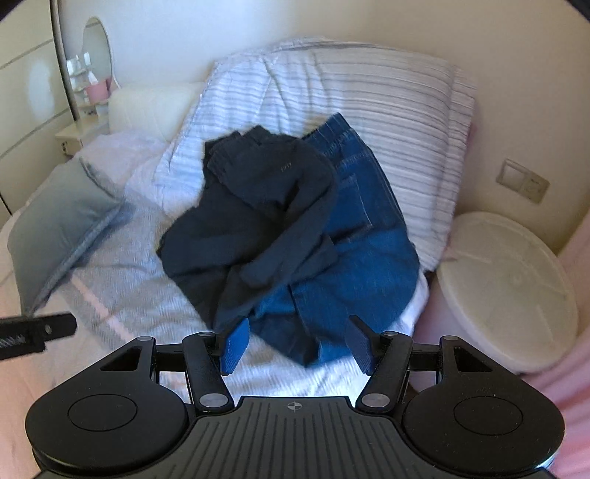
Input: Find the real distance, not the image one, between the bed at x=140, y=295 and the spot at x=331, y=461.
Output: 55.3 cm
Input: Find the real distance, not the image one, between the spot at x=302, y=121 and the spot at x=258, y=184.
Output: 19.0 cm
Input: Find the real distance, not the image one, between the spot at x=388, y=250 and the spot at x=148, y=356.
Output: 45.1 cm
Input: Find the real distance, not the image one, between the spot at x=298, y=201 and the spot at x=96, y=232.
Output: 48.9 cm
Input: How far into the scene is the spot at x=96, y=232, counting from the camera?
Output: 52.3 cm
